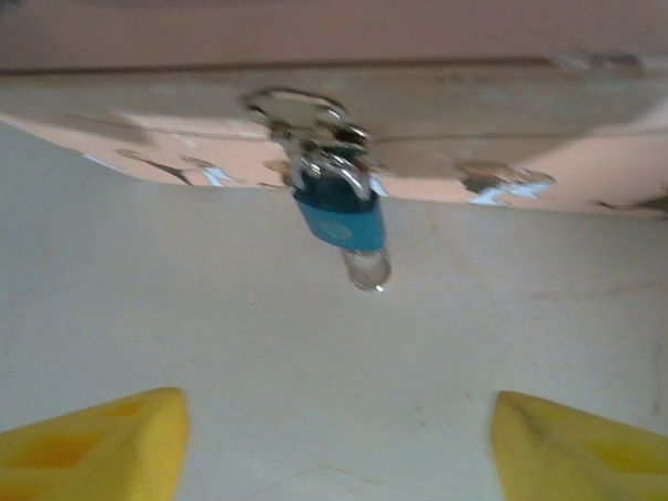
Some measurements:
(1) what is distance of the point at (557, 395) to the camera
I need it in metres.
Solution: That's 0.130 m.
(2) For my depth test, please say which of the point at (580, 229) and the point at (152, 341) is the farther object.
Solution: The point at (152, 341) lies farther out.
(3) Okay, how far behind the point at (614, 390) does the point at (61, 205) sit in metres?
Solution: By about 0.078 m.
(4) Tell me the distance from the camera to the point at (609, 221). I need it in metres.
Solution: About 0.133 m from the camera.
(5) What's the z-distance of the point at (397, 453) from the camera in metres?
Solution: Depth: 0.141 m.
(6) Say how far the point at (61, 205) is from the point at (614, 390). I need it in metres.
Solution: Roughly 0.234 m in a straight line.
